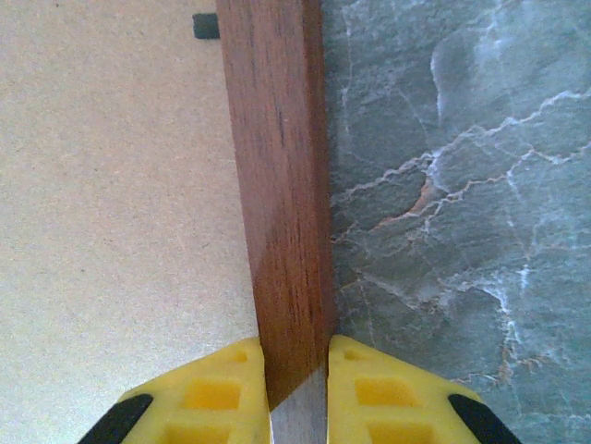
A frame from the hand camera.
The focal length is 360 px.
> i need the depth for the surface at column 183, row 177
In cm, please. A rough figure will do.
9 centimeters
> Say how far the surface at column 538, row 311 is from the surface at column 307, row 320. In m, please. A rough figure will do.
0.05 meters
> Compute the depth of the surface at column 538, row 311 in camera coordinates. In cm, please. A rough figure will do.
8 centimeters
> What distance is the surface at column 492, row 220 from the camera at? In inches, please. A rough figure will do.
3 inches
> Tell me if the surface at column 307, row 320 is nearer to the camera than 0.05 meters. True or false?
False
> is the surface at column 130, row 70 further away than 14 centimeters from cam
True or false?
False
